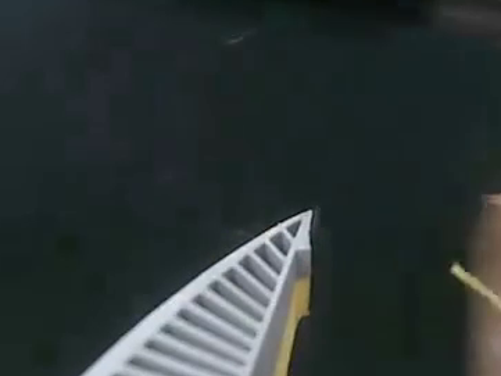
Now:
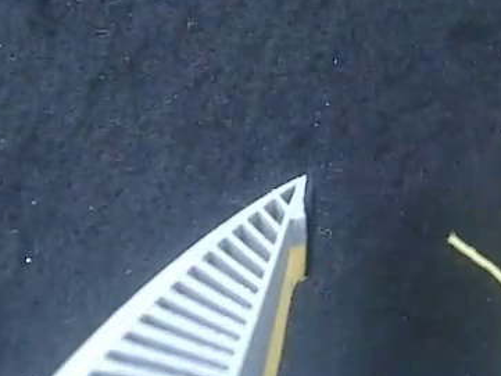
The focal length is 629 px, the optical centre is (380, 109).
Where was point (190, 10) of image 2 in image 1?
hidden
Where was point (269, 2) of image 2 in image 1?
hidden
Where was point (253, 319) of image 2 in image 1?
on the gripper
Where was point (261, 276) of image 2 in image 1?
on the gripper
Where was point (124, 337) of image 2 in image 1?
on the gripper
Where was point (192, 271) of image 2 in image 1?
on the gripper
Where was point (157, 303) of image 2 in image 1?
on the gripper
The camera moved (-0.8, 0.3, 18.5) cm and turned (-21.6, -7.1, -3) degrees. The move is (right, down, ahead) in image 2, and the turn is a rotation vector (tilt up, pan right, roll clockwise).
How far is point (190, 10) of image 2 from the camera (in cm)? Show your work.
Match in image 1: hidden, so can't triangulate
Depth ~ 19.0 cm
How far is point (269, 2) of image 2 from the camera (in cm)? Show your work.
Match in image 1: hidden, so can't triangulate
Depth ~ 19.2 cm
